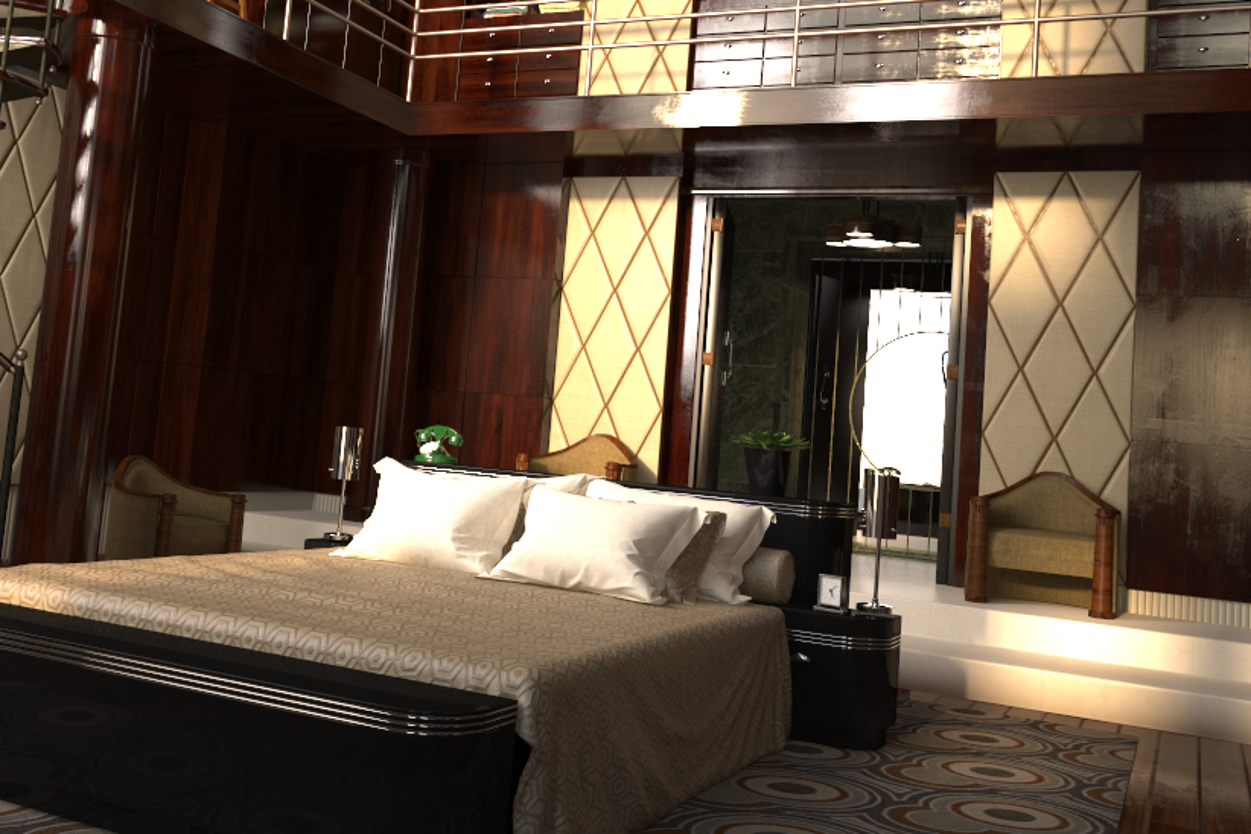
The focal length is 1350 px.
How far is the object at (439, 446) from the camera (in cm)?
481.2
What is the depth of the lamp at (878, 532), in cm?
386.8
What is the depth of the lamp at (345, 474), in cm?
467.9
